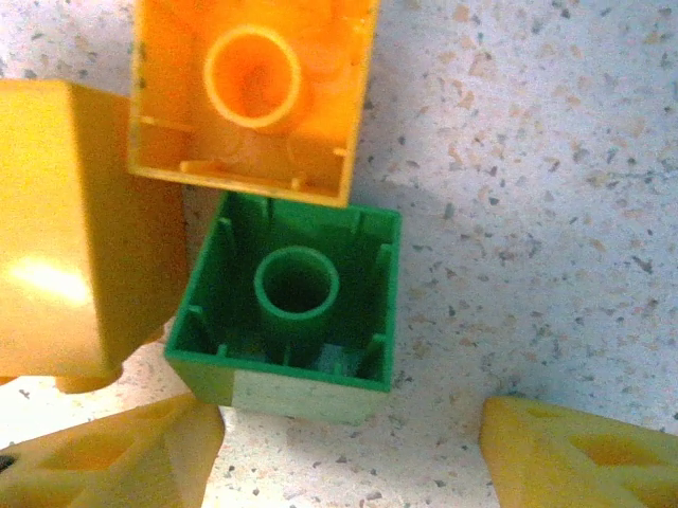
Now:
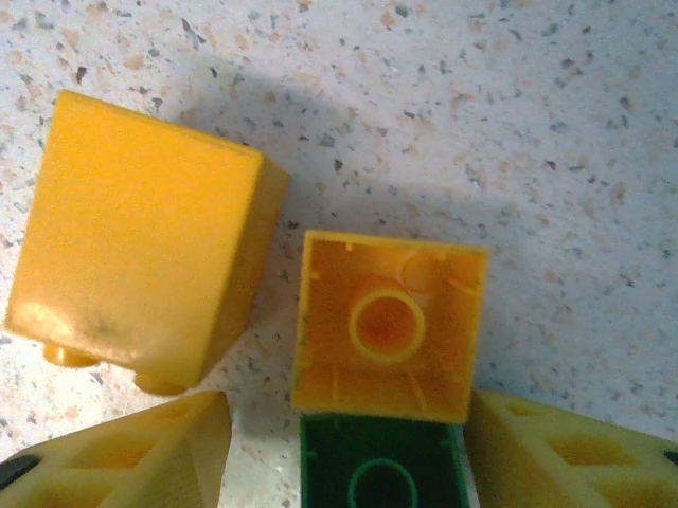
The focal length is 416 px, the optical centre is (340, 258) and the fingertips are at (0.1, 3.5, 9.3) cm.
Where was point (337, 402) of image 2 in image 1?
[188, 170]
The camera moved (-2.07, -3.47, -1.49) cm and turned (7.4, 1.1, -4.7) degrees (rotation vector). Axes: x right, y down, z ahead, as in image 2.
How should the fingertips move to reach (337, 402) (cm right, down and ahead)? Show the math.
Match in image 1: (188, 170)
Lens distortion: small
Corrected for the turn = (188, 170) rotated by (-7.4, -1.1, 4.7) degrees = (188, 212)
Shift in y = 212 − 402 = -190 px
Pixels from centre = 212 − 258 = -46 px
Depth = (focal length × move down − pixels from centre × move ahead) / shift = (416 × (-3.47) − (-46) × (-1.49)) / (-190) = (-1443.52 − 68.54) / (-190) = -1512.06 / (-190) = 8.0 cm
Right of the camera = (x − centre x) × depth / focal length = (337 − 340) × 8.0 / 416 = -0.1 cm
Down from the camera = (y − centre y) × depth / focal length = (402 − 258) × 8.0 / 416 = 2.8 cm
Offset = (right, down, depth) − fingertips = (-0.1, 2.8, 8.0) − (0.1, 3.5, 9.3) = (-0.2, -0.7, -1.3) cm
Is that point where the fingertips would close? maybe
